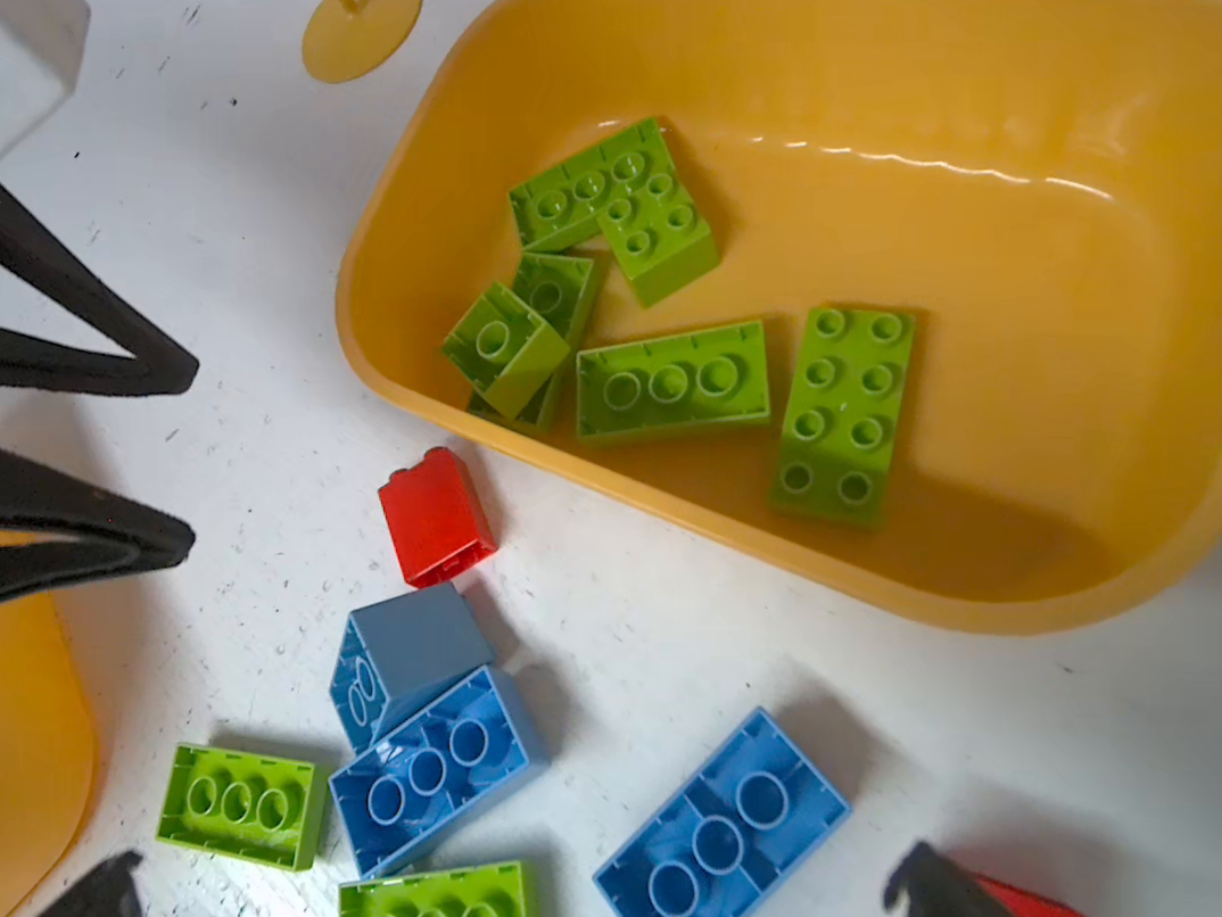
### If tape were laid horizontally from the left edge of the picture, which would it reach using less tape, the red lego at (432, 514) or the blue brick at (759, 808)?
The red lego

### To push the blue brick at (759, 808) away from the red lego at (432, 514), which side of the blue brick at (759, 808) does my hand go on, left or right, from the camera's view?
Left

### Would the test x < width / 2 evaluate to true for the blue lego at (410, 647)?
Yes

